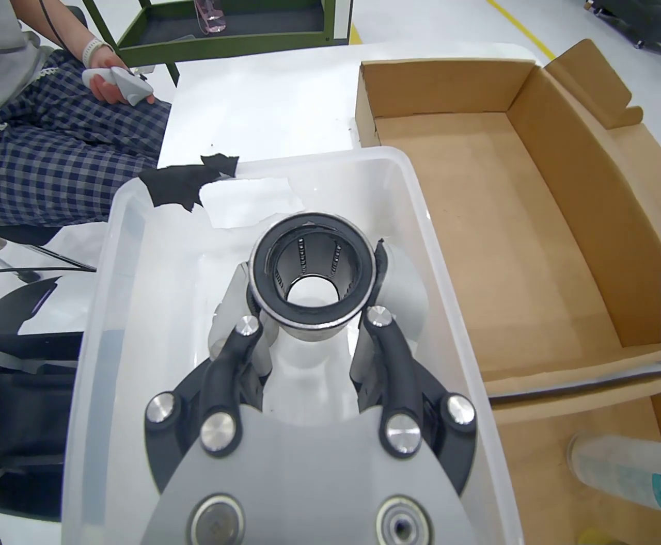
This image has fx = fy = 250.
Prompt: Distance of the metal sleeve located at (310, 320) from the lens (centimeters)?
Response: That's 9.6 cm.

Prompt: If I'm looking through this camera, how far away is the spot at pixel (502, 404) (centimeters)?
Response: Looks like 13.2 cm.

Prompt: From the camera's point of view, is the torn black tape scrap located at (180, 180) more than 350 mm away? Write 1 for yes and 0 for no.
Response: 0

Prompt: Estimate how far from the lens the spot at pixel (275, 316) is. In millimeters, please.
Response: Approximately 97 mm.

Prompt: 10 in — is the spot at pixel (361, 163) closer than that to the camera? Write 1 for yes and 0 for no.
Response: 1

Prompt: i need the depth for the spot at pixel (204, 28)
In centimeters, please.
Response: It's about 74.6 cm away.

